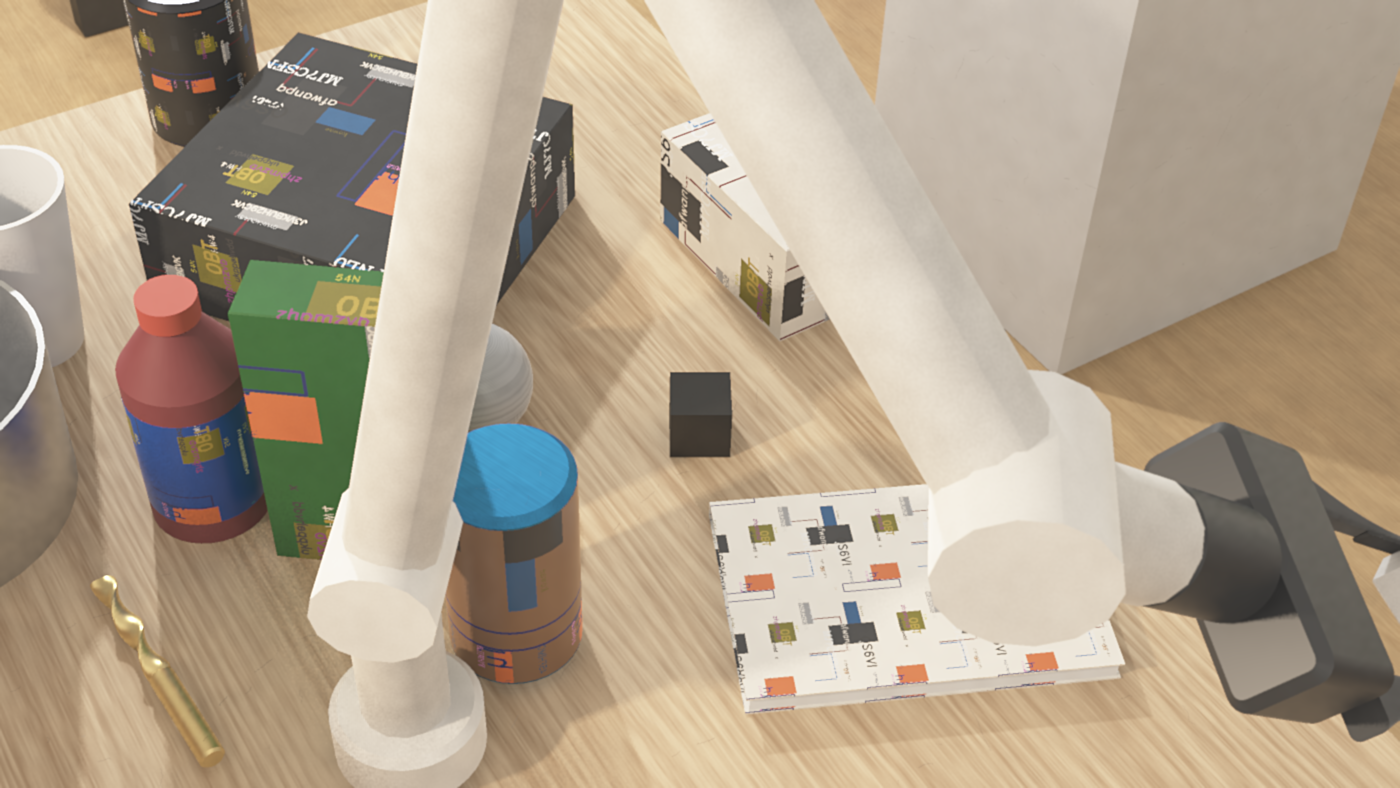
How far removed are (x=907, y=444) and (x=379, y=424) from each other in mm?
256

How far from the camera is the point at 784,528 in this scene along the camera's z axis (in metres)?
0.985

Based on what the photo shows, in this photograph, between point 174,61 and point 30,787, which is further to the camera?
point 174,61

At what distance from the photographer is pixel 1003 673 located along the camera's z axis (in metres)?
0.921

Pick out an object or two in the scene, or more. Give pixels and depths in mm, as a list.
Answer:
- bottle (189, 416): 919 mm
- can (516, 555): 853 mm

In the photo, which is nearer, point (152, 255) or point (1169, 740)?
point (1169, 740)

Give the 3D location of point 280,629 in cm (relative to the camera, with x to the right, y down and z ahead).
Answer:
(-21.0, 11.8, 94.5)

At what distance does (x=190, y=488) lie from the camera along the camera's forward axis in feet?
3.127

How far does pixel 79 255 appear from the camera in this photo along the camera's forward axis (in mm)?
1143

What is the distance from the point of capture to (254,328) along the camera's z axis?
0.863 m

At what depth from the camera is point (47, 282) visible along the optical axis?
1030 mm

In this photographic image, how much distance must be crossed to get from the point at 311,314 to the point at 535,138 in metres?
0.295

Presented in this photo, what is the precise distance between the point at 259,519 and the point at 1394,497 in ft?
5.502

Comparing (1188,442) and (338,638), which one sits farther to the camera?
(338,638)

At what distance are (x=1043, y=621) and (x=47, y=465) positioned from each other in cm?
60.3

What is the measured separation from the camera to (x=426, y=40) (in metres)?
0.604

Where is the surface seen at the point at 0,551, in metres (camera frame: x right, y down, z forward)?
(-0.351, 0.079, 0.946)

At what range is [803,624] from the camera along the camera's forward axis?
94.0 cm
